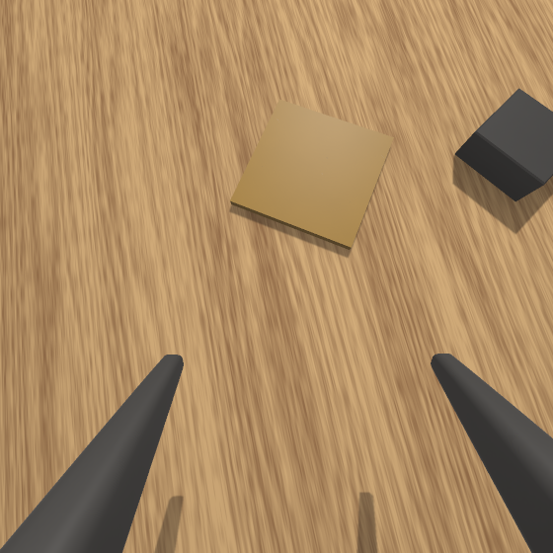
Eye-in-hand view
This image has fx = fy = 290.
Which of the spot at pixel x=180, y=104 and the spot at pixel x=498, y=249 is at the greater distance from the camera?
The spot at pixel x=180, y=104
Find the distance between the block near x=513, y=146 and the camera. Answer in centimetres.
16.3 cm
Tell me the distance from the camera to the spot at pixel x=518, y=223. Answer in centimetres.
17.6 cm
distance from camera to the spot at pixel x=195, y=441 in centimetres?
15.7 cm
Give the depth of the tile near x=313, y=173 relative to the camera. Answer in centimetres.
18.2 cm
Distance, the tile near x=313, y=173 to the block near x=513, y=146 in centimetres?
11.1 cm
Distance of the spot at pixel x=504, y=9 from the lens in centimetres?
20.9 cm
